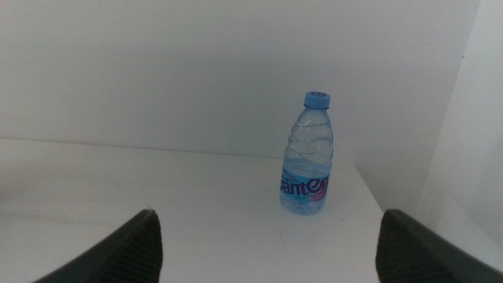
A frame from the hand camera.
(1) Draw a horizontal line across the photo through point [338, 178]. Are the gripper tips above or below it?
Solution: below
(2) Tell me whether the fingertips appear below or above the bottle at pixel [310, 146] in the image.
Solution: below
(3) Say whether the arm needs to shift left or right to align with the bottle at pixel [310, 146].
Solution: right
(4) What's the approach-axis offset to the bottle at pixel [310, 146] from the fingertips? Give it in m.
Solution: 0.310
